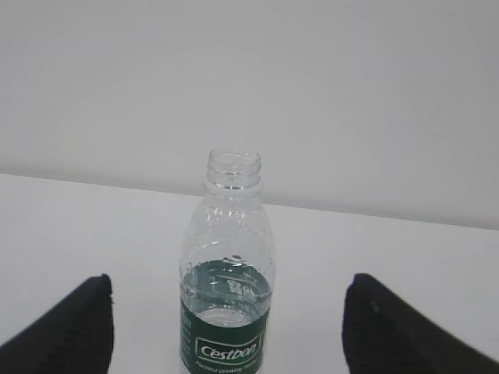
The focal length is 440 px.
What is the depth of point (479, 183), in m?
0.506
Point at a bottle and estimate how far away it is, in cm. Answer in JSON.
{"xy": [228, 250], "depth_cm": 24.4}
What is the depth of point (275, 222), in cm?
49.5
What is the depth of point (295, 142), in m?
0.509
